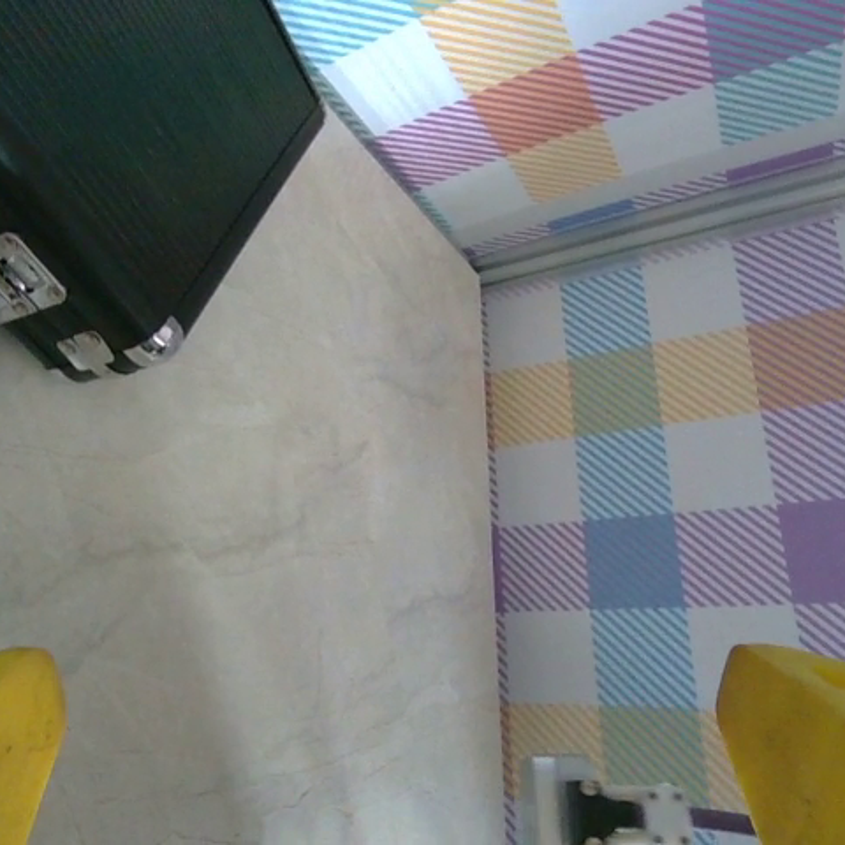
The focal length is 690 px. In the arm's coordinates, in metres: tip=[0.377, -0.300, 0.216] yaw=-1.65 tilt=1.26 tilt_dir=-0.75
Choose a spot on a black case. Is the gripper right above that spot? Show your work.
Black case: at (124, 136)
Spot straight below the gripper: left of the image
Offset right in the image ≈ 0.033 m
Offset up in the image ≈ 0.180 m
Image right, in the arm's axes = (cos(yaw), sin(yaw)) = (cos(-1.65), sin(-1.65)) = (-0.079, -0.997)
Image up, in the arm's axes = (-sin(yaw), cos(yaw)) = (0.997, -0.079)
Move = offset right × image right + offset up × image up = 0.033 × (-0.079, -0.997) + 0.180 × (0.997, -0.079) = (0.177, -0.047) m
New position = tip + move = (0.377, -0.300) + (0.177, -0.047) = (0.554, -0.347) m
Distance to move = √(0.177² + (-0.047)²) = 0.183 m
Lined up (within 0.02 m)? 0.183 ≥ 0.02, so no
